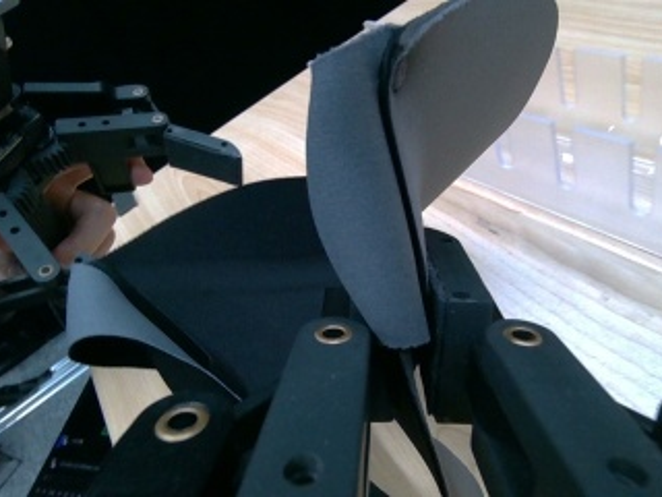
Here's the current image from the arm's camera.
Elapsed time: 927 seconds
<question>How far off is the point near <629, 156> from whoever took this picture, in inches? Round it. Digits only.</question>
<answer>8</answer>
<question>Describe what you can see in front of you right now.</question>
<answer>My dark gripper fingers are in the foreground, by a thin, flexible piece of material that is black on some sides and grey on others, with curled flaps. Another dark gripper is at the left with a person's hand by it. Behind them is a light wood-grain surface with a clear plastic slotted item on the right.</answer>
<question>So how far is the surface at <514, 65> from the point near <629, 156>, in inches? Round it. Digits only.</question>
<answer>6</answer>
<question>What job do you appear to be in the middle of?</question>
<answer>Handling or folding a flexible black and grey item</answer>
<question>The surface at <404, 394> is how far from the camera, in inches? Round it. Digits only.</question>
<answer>3</answer>
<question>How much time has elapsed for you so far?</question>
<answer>927 seconds</answer>
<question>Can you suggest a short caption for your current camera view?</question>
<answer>Grippers handling a flexible black and grey item</answer>
